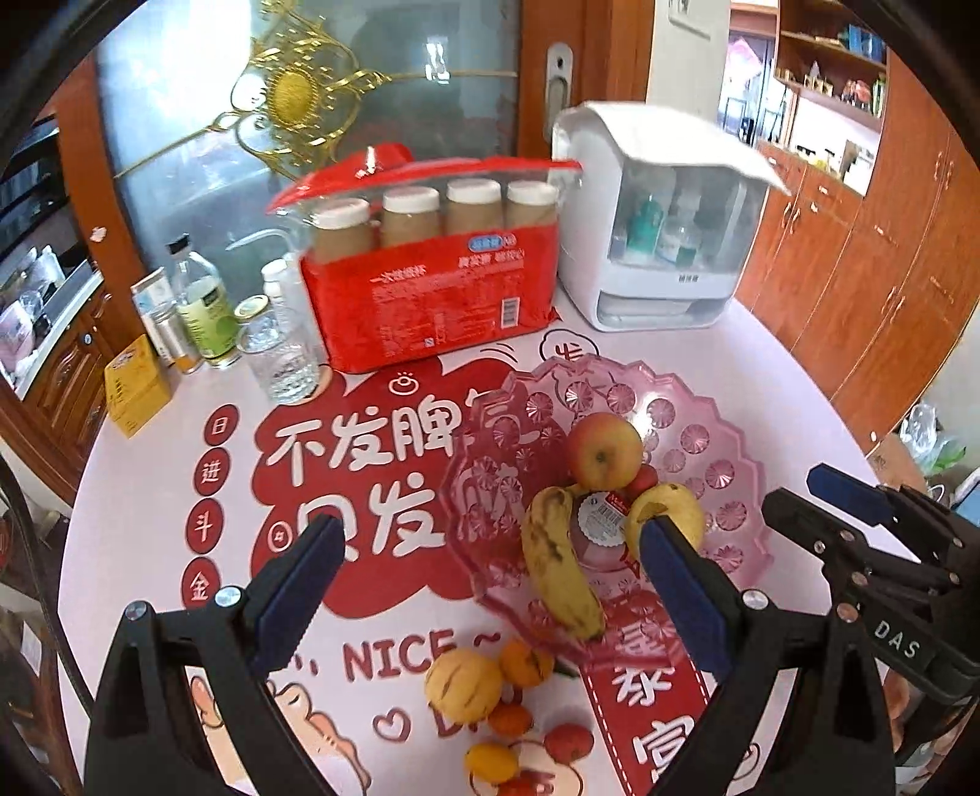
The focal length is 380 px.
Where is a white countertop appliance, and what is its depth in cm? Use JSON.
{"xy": [661, 219], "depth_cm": 36.8}
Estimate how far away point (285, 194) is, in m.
0.279
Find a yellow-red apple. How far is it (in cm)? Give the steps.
Pixel: (604, 443)
Edges: (605, 413), (605, 490)
Apparent size = 490 - 413 = 77 px
Real size ≈ 6.4 cm
Distance from the camera = focal length × real size / apparent size = 380 × 6.4 / 77 = 31.6 cm
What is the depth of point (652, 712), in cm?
20.6
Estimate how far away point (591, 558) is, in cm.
29.6
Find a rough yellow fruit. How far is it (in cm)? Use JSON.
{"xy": [464, 681], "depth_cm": 19.1}
